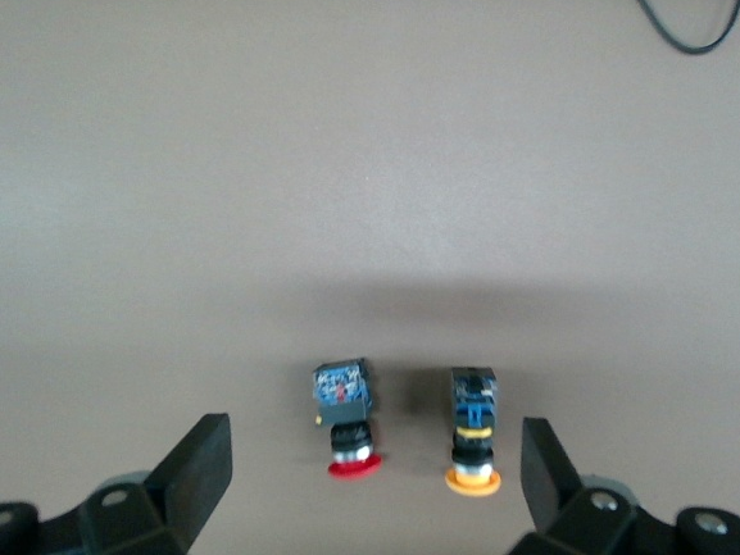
The separation between the fingertips and the red button at 346,417 measures 0.19 metres.
